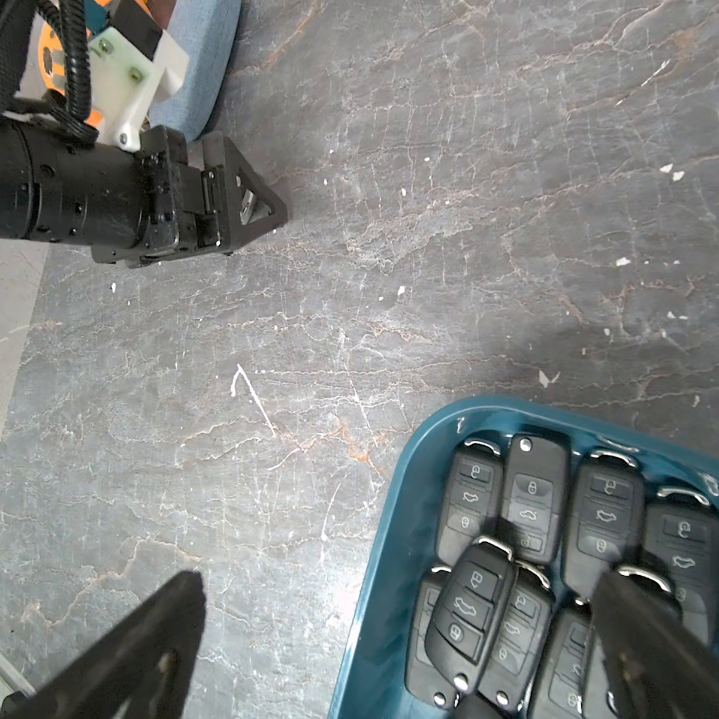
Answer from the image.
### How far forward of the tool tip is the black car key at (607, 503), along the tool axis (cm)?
roughly 9.0 cm

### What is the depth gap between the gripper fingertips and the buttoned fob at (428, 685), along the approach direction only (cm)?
roughly 6.4 cm

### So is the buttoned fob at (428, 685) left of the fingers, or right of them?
right

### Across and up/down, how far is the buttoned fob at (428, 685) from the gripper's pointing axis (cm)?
1.2 cm to the right; 16.6 cm down

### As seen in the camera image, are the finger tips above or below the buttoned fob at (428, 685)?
above

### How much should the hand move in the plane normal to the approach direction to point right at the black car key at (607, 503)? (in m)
0.101 m to the right; 0.063 m down

